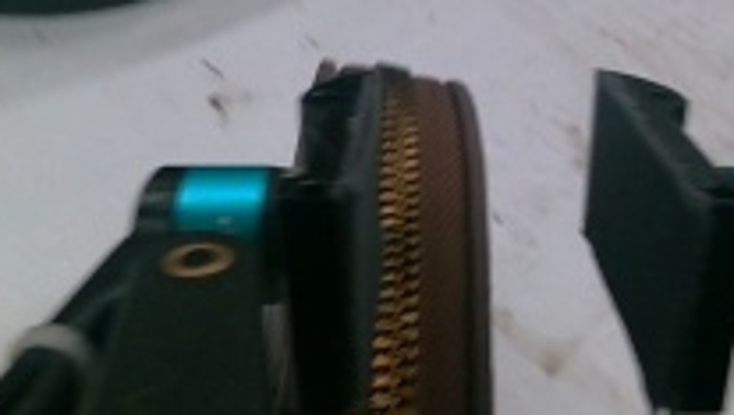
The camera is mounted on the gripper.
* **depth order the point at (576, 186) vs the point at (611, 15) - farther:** the point at (611, 15)
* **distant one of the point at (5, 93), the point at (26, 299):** the point at (5, 93)
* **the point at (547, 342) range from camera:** 204 mm
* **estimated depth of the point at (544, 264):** 218 mm
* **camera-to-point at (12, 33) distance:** 232 mm
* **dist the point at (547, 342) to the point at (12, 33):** 178 mm
